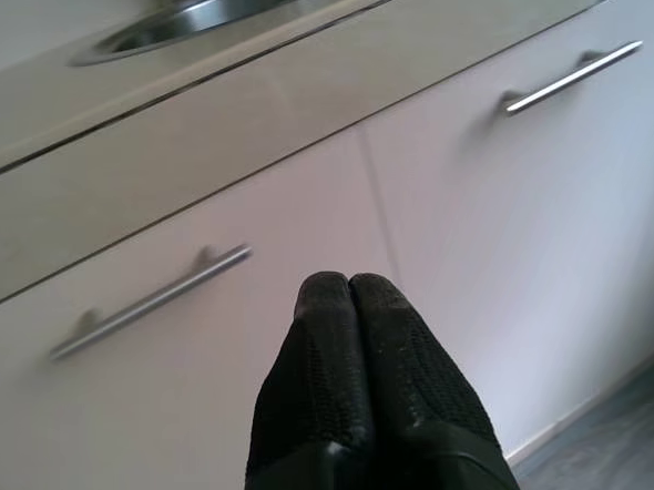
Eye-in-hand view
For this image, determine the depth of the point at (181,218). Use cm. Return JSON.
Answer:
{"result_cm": 30.7}
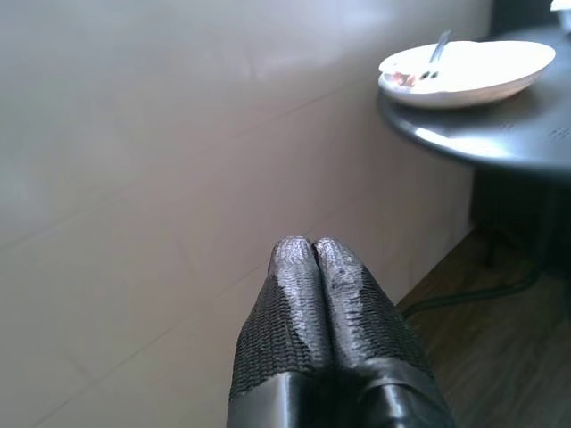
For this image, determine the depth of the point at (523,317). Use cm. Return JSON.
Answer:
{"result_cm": 94.1}
